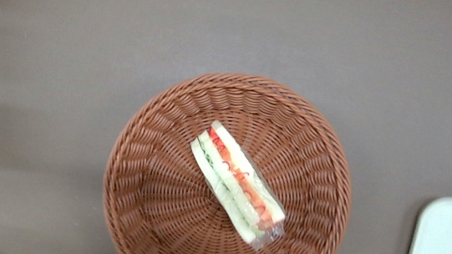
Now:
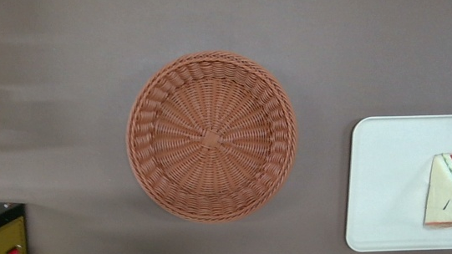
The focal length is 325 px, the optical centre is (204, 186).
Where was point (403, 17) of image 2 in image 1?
out of view
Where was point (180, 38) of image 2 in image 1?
[205, 49]
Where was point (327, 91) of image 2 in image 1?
[394, 153]
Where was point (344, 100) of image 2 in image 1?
[416, 170]
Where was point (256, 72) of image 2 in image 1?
[307, 116]
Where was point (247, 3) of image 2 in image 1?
[306, 15]
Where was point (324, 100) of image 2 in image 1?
[388, 165]
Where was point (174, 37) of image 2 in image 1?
[196, 45]
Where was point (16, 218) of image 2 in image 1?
out of view
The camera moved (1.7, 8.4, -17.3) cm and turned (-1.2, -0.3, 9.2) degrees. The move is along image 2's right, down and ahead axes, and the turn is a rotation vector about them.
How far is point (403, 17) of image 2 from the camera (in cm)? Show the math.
Match in image 1: out of view, so can't triangulate
Estimated depth ≈ 57.2 cm
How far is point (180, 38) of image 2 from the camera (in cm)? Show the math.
Match in image 1: (205, 49)
Lens distortion: small
Corrected for the turn = (205, 49) rotated by (1.2, 0.3, -9.2) degrees = (184, 42)
Disparity in x = 184 - 180 = 4 px, too small to triangulate
Estimated depth ≈ 57.7 cm
